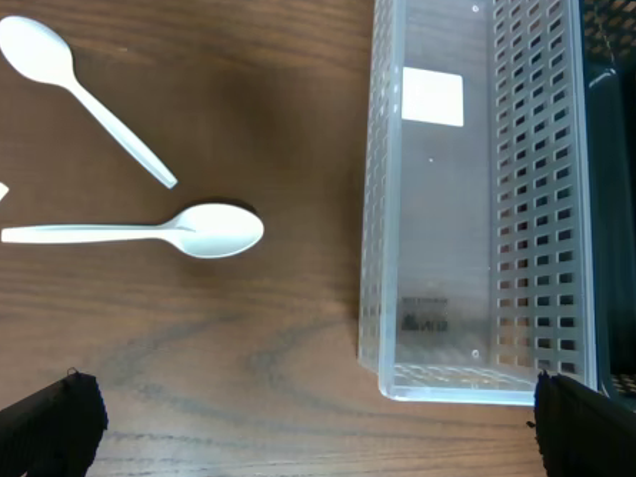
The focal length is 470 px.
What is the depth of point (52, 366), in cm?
28.9
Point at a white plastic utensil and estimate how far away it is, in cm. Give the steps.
Position in the image: (213, 230)
Endpoints: (3, 231), (263, 231)
Size in the image = 263 - 3 = 260 px
True size ~ 16.8 cm
Distance = focal length * true size / size in the image = 470 * 16.8 / 260 = 30.4 cm
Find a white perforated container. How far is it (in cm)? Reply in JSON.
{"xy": [476, 287], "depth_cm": 35.3}
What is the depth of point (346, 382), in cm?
32.3
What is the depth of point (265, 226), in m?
0.331
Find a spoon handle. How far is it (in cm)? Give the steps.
Position in the image: (125, 136)
Endpoints: (73, 85), (173, 185)
Size in the image = sqrt((173 - 73)**2 + (185 - 85)**2) = 141 px
True size ~ 9.9 cm
Distance = focal length * true size / size in the image = 470 * 9.9 / 141 = 33.0 cm
